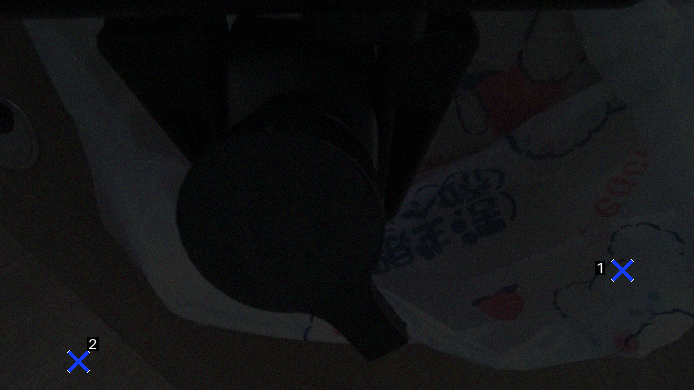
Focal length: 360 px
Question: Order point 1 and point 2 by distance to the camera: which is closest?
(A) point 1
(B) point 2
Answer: A

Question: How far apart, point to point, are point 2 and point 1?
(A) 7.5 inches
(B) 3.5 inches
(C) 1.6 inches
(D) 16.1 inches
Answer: D

